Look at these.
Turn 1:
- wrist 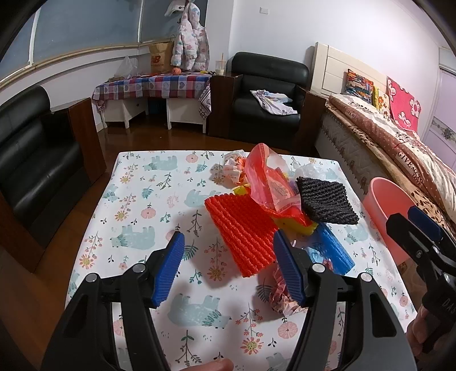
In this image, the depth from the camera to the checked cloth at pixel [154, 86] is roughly 1.244 m.
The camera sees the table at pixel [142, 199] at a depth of 0.258 m.
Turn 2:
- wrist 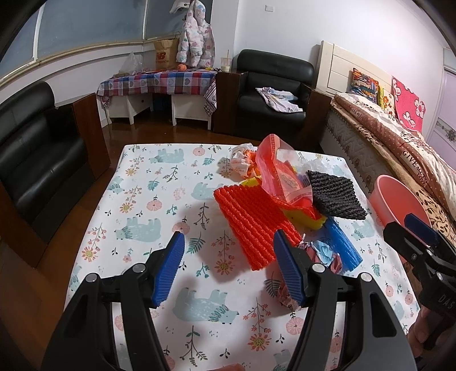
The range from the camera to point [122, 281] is 0.060 m.
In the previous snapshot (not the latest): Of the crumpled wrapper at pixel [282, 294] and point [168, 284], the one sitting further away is the crumpled wrapper at pixel [282, 294].
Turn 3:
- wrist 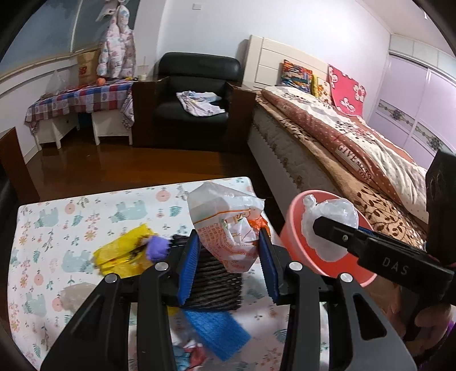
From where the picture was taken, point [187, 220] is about 0.274 m away.
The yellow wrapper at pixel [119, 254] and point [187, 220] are 0.122 m apart.
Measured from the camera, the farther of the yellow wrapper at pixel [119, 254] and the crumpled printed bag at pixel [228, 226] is the yellow wrapper.
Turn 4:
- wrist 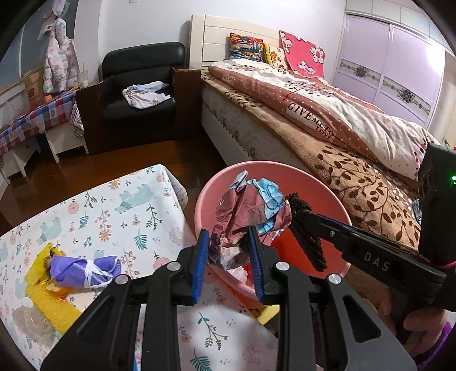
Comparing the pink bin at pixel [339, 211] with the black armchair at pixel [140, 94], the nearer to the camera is the pink bin.
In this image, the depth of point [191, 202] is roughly 0.888 m.
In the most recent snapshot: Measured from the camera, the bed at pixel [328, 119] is 0.424 m away.
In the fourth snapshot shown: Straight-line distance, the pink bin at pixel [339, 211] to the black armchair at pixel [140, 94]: 1.287 m.
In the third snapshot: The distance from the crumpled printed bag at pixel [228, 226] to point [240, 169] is 1.201 m.
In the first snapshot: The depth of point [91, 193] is 0.882 m.
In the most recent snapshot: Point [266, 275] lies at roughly 0.071 m from the camera.
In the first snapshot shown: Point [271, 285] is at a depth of 0.180 m.
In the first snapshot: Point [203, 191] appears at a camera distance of 0.290 m.
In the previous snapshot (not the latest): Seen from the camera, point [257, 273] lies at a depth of 0.224 m.
